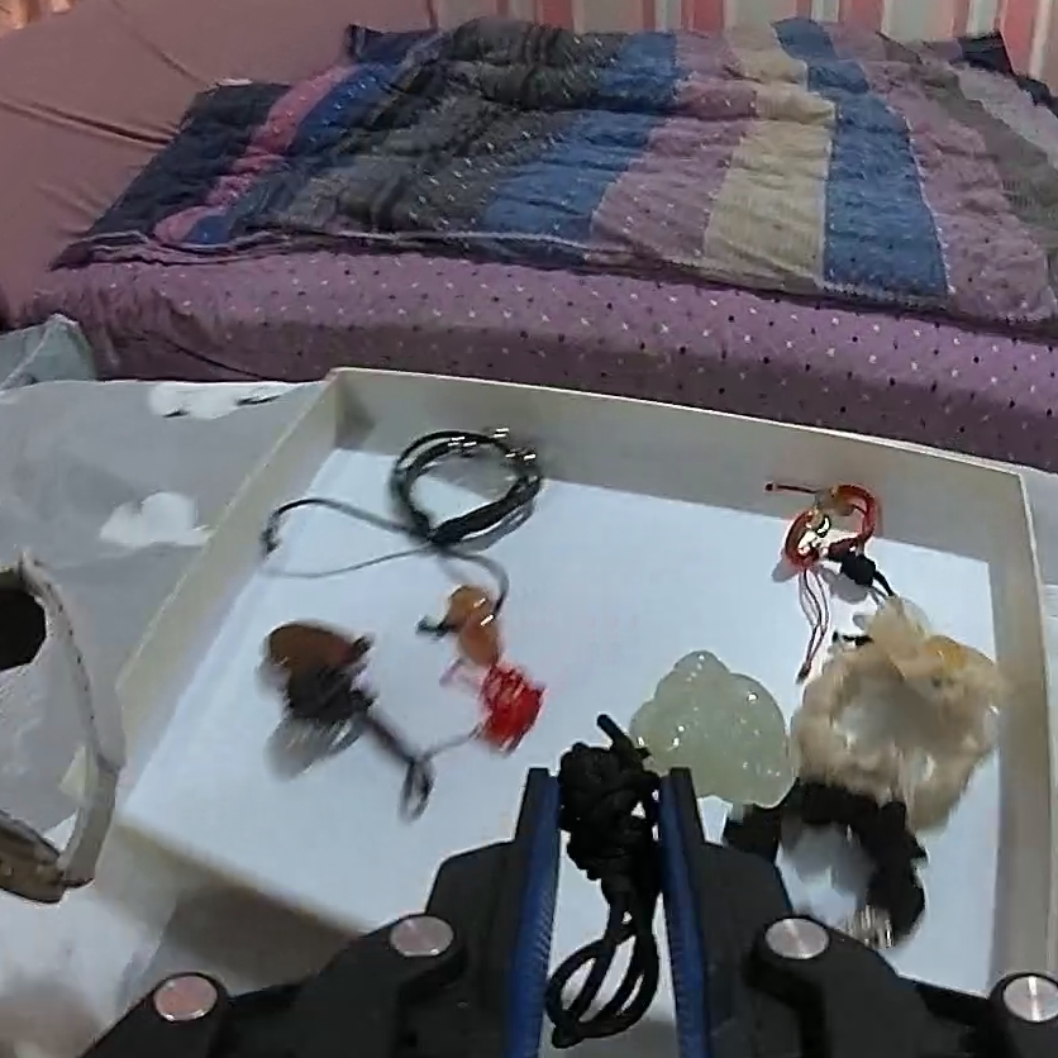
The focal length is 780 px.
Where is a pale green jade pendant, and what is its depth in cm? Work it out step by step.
Location: (716, 737)
Edge pixels: (653, 692), (791, 776)
Size in the image = √((791 - 653)² + (776 - 692)²) = 162 px
Actual size ≈ 2.9 cm
Depth = focal length × actual size / size in the image = 780 × 2.9 / 162 = 14.0 cm
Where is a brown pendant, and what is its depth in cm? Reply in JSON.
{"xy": [311, 661], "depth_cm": 28.0}
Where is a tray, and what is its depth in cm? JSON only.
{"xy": [1028, 667], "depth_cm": 25.8}
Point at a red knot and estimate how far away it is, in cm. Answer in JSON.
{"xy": [837, 522], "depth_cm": 32.4}
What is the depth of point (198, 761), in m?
0.265
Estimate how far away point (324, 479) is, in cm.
35.6
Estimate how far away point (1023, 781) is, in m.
0.238
